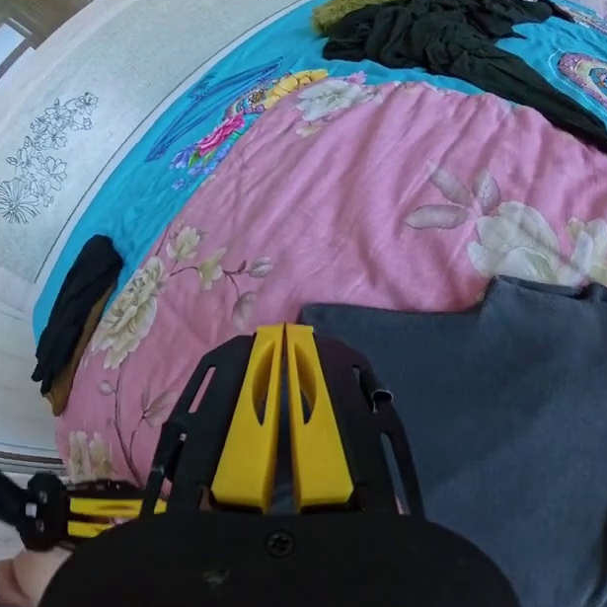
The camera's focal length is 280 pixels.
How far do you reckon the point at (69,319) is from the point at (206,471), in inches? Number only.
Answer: 20.5
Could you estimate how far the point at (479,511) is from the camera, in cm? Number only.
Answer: 12.8
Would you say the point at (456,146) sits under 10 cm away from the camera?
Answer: no
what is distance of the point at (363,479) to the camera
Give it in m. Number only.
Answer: 0.059
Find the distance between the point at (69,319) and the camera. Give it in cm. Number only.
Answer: 39.1
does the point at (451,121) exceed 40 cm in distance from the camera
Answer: no
